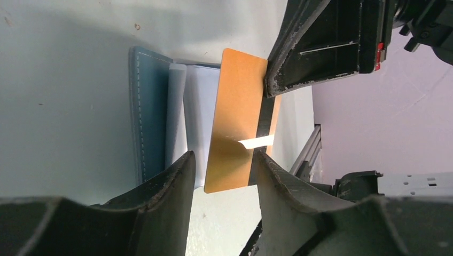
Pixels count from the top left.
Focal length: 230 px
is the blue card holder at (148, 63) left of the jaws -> yes
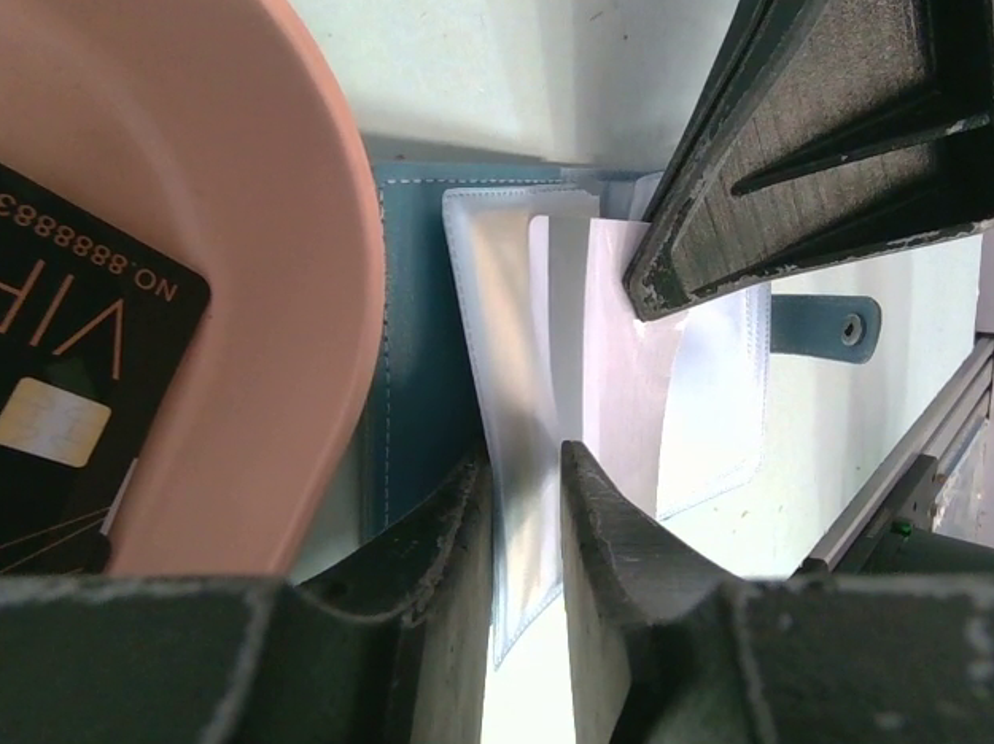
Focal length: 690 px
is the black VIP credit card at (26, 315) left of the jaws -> yes
